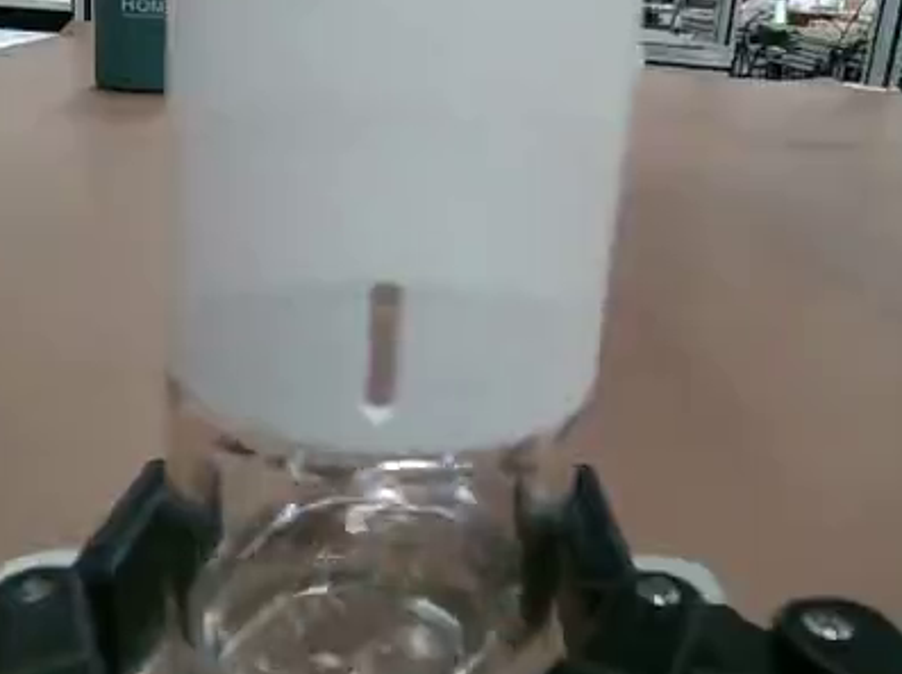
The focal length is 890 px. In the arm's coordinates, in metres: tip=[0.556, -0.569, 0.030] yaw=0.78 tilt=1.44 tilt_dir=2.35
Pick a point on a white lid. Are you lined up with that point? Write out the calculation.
White lid: pixel (419, 37)
Going straight down, the gripper lands at: (366, 662)
Gap right in the image ≈ 0.004 m
Gap up in the image ≈ -0.035 m (measured parallel to the ground, though from here the point appears above the landing spot)
Image right, in the arm's axes = (cos(yaw), sin(yaw)) = (cos(0.78), sin(0.78)) = (0.711, 0.703)
Image up, in the arm's axes = (-sin(yaw), cos(yaw)) = (-0.703, 0.711)
Move = gap right × image right + gap up × image up = 0.004 × (0.711, 0.703) + (-0.035) × (-0.703, 0.711) = (0.027, -0.022) m
Goal = tip + move = (0.556, -0.569) + (0.027, -0.022) = (0.583, -0.591) m
Distance to move = √(0.027² + (-0.022)²) = 0.035 m
Lined up (within 0.02 m)? 0.035 ≥ 0.02, so no
